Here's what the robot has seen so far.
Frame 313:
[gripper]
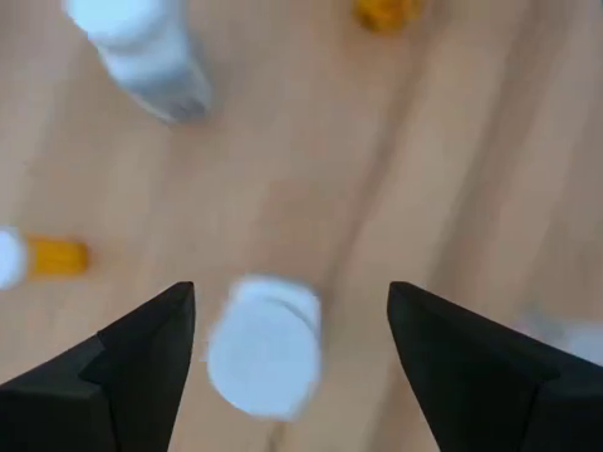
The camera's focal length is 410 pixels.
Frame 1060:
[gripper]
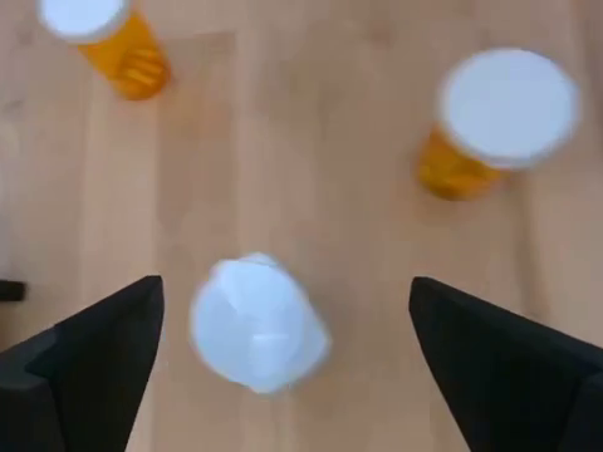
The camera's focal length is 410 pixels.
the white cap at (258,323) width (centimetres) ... 4.4
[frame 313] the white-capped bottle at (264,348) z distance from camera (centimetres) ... 14.0
